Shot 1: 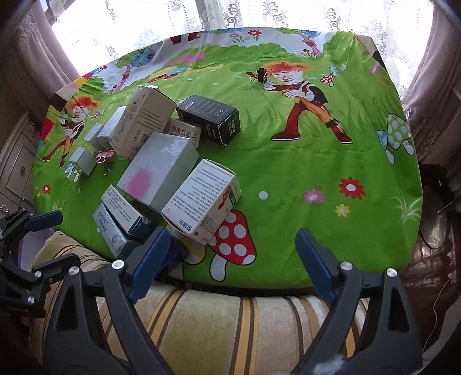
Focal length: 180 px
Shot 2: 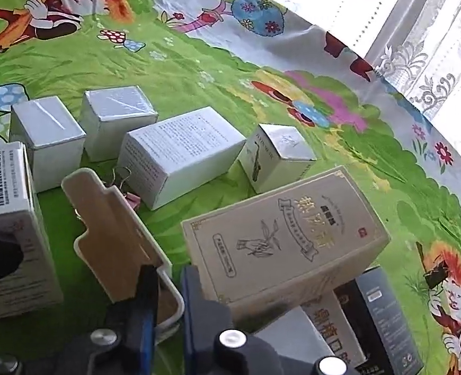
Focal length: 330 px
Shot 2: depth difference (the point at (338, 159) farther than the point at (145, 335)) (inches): 11.1
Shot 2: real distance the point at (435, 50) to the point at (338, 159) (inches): 13.0
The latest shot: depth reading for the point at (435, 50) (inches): 17.9
